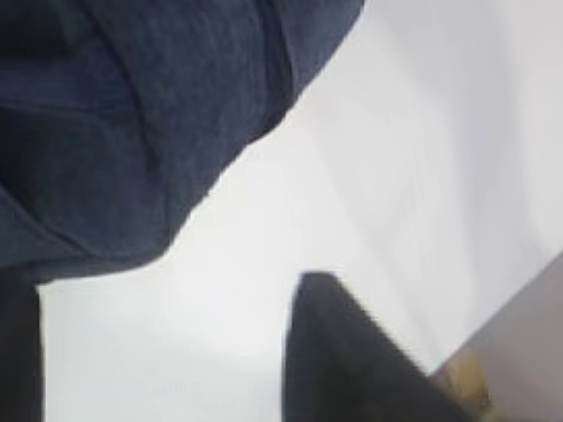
Prompt: Tell me the distance from the viewpoint to the spot at pixel (x=77, y=404). In m, please. Number only.
Response: 0.439

Prompt: Which has more distance from the camera: the spot at pixel (x=456, y=112) or the spot at pixel (x=305, y=315)?
Response: spot at pixel (x=456, y=112)

Prompt: Estimate how far from the lens the spot at pixel (x=439, y=118) is. In m, please. Number only.
Response: 0.626

Prompt: Is it the spot at pixel (x=510, y=220) or the spot at pixel (x=61, y=174) that's farther from the camera?
Response: spot at pixel (x=510, y=220)

Prompt: What's the camera depth reading for the spot at pixel (x=168, y=185) in m? Number only.
Response: 0.244

Prompt: Give the 3D distance separating the spot at pixel (x=510, y=220) and the spot at pixel (x=61, y=174). In m, please. Number only.
Response: 0.452

Prompt: Based on this photo, what's the distance between the spot at pixel (x=305, y=315) and the spot at pixel (x=77, y=404) in m? Number only.
Response: 0.349

